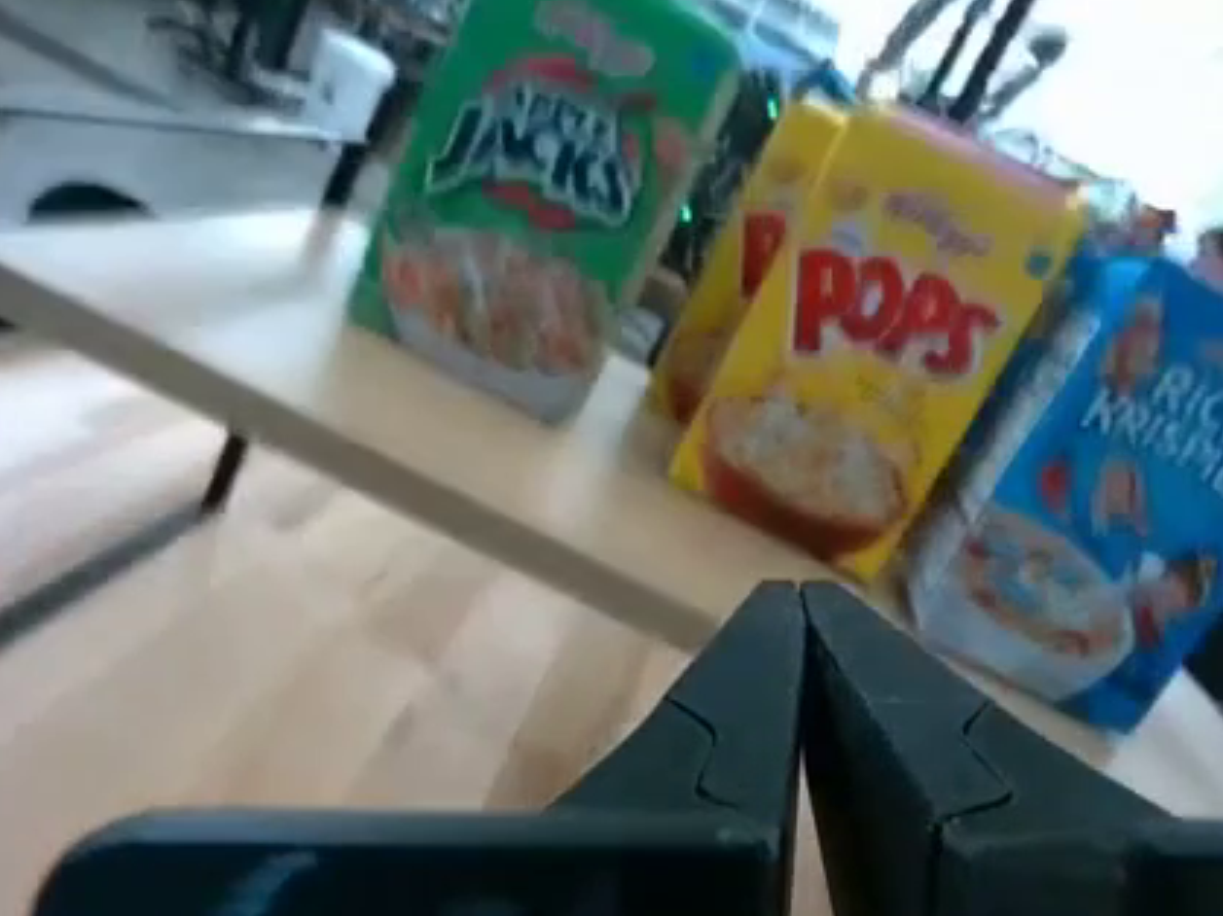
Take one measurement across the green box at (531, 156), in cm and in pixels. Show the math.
Actual size ≈ 8.1 cm
Opposite edges: (418, 102), (671, 224)
Size in pixels = √((671 - 418)² + (224 - 102)²) = 281 px
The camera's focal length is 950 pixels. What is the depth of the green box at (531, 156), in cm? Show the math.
Distance from the camera = focal length × actual size / size in pixels = 950 × 8.1 / 281 = 27.4 cm
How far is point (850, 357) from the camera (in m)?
0.278
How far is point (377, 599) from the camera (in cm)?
42.7
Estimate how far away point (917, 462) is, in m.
0.285
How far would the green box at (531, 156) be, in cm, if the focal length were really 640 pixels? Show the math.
Distance from the camera = focal length × actual size / size in pixels = 640 × 8.1 / 281 = 18.4 cm
